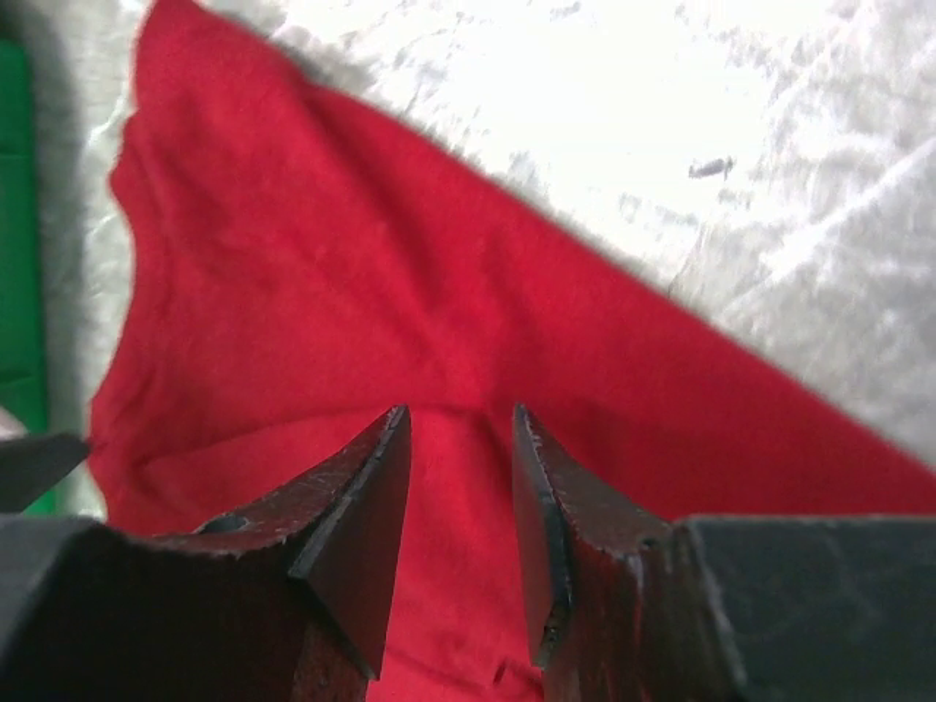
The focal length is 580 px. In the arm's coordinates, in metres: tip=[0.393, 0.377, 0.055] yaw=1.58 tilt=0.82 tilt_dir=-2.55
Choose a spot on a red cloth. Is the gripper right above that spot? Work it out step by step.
Red cloth: pixel (332, 274)
Where the gripper would land: (508, 393)
Offset right in the image ~ -0.063 m
Offset up in the image ~ 0.033 m
Image right, in the arm's axes = (cos(yaw), sin(yaw)) = (cos(1.58), sin(1.58)) = (-0.009, 1.000)
Image up, in the arm's axes = (-sin(yaw), cos(yaw)) = (-1.000, -0.009)
Move = offset right * image right + offset up * image up = -0.063 * (-0.009, 1.000) + 0.033 * (-1.000, -0.009) = (-0.032, -0.063) m
Target = tip + move = (0.393, 0.377) + (-0.032, -0.063) = (0.361, 0.314) m
Length of the move = sqrt((-0.032)**2 + (-0.063)**2) = 0.071 m
Lined up (within 0.02 m)? 0.071 >= 0.02, so no
